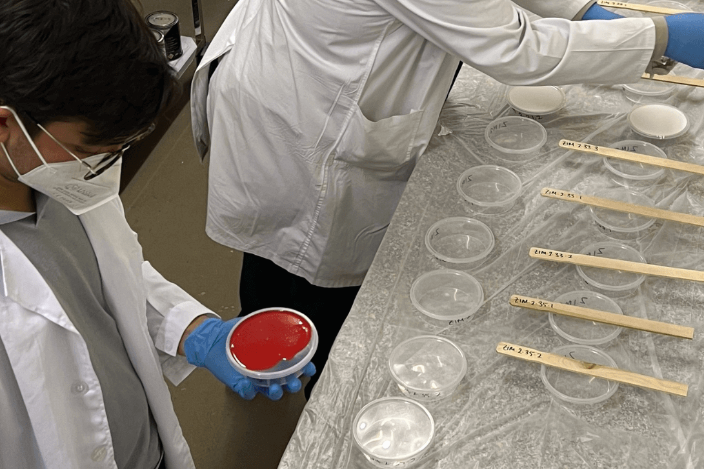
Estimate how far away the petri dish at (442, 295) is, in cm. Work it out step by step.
Edges: (409, 294), (483, 294)
Actual size ~ 13.8 cm
Size in pixels = 483 - 409 = 74 px
Focal length ~ 1070 px
Distance = focal length * actual size / size in pixels = 1070 * 13.8 / 74 = 199.5 cm
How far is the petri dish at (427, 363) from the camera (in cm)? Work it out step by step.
Edges: (388, 367), (467, 367)
Actual size ~ 13.6 cm
Size in pixels = 467 - 388 = 79 px
Distance = focal length * actual size / size in pixels = 1070 * 13.6 / 79 = 184.2 cm
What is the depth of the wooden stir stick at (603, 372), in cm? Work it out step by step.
Edges: (496, 347), (687, 391)
Actual size ~ 33.3 cm
Size in pixels = sqrt((687 - 496)**2 + (391 - 347)**2) = 196 px
Distance = focal length * actual size / size in pixels = 1070 * 33.3 / 196 = 181.8 cm
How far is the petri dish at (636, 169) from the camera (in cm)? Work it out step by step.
Edges: (604, 168), (664, 168)
Actual size ~ 12.8 cm
Size in pixels = 664 - 604 = 60 px
Distance = focal length * actual size / size in pixels = 1070 * 12.8 / 60 = 228.3 cm
